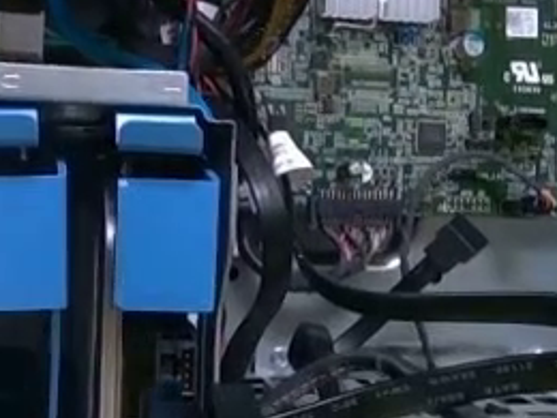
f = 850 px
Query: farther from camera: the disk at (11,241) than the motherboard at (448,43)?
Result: No.
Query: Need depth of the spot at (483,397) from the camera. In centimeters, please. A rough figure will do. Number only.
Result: 19
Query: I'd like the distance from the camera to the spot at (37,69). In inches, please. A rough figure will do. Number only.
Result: 6
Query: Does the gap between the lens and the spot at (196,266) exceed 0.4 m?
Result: No.
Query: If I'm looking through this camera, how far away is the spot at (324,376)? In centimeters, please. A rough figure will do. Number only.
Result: 20
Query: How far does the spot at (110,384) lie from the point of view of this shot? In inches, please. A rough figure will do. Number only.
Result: 7
